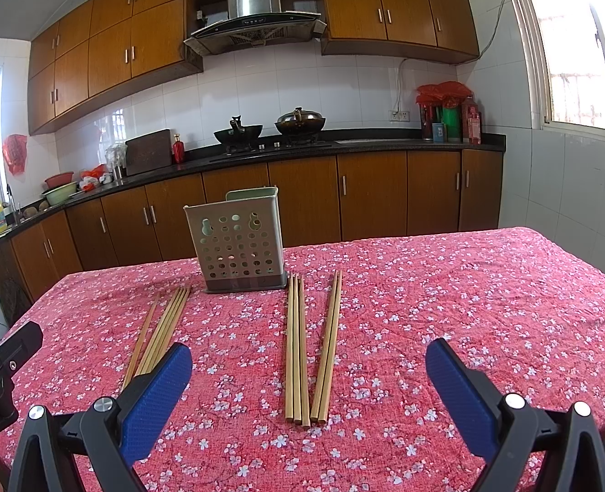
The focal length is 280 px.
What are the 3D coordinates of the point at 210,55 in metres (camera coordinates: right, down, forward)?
(-0.669, -1.395, 1.629)

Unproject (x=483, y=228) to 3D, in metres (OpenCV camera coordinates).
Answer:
(1.224, -0.133, 1.625)

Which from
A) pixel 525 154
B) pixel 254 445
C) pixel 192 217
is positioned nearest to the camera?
pixel 254 445

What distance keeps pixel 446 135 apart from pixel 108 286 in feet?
6.62

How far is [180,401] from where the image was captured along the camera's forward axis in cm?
22.1

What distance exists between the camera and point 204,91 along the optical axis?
1.74 m

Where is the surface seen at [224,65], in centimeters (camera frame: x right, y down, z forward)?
(-56.7, -131.2, 168.0)

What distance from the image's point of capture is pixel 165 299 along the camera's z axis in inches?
15.83

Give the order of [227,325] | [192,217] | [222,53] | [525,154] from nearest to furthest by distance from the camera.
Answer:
[227,325] → [192,217] → [525,154] → [222,53]

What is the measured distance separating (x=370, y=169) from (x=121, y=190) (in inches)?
57.52

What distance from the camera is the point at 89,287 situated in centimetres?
45.8

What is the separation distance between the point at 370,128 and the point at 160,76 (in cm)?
155.4

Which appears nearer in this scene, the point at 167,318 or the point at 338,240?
the point at 167,318

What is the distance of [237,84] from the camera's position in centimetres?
174.3

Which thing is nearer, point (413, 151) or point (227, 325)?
point (227, 325)

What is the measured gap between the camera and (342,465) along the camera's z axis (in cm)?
15.8

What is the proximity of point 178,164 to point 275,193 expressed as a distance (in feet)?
5.70

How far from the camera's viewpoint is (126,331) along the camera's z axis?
328 mm

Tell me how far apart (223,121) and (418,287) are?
6.214 ft

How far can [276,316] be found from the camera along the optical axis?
1.125 feet

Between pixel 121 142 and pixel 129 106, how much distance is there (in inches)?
11.98

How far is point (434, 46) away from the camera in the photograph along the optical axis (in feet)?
4.48

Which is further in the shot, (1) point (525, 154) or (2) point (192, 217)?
(1) point (525, 154)
